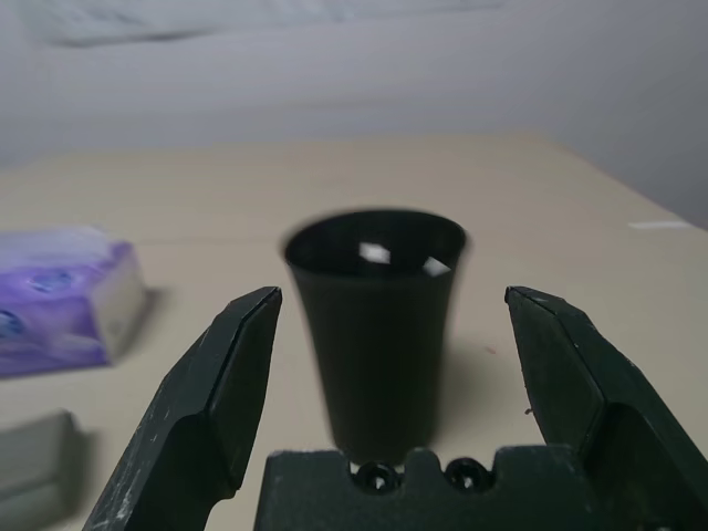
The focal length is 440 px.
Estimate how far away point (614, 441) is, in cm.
8.1
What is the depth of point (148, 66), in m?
1.29
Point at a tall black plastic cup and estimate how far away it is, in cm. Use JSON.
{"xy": [372, 270], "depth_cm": 23.7}
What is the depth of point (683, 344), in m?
0.30
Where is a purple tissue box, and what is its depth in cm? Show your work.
Location: (68, 314)
Endpoints: (63, 263), (76, 367)
Span in pixels = √((76 − 63)² + (367 − 263)²) = 105 px
True span ≈ 7.5 cm
Depth = focal length × true span ÷ span in pixels = 440 × 7.5 ÷ 105 = 31.4 cm
